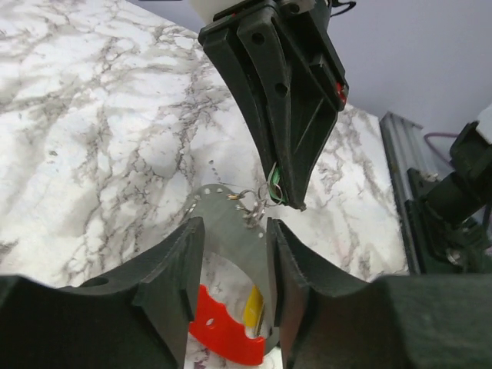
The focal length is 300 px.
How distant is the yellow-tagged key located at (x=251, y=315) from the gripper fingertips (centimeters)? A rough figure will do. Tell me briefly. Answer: 13 cm, roughly.
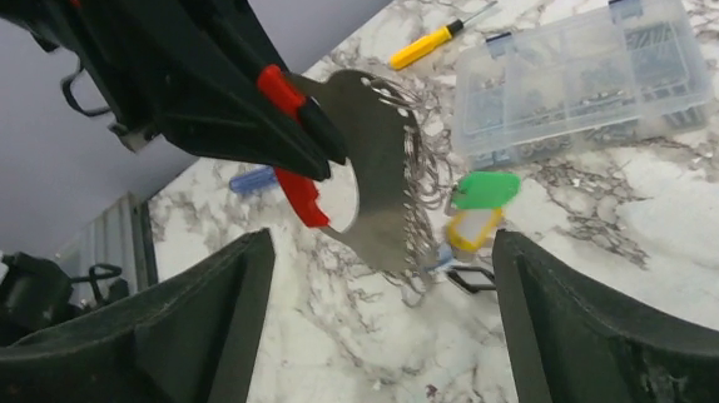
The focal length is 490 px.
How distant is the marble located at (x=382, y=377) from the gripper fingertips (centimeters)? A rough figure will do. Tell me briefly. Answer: 26 cm, roughly.
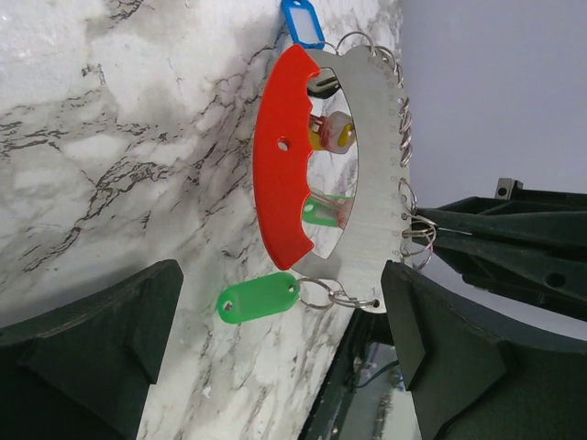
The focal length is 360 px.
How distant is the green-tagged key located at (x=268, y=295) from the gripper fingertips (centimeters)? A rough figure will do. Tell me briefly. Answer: 4 cm, roughly.
